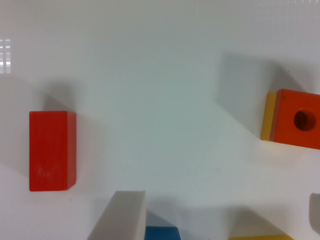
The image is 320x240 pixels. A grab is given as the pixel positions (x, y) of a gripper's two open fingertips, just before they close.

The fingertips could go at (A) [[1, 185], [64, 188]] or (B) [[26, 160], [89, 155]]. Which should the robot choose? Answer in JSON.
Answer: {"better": "B", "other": "finger_hits_object"}

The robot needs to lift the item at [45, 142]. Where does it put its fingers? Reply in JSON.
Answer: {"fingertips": [[26, 149], [89, 148]]}

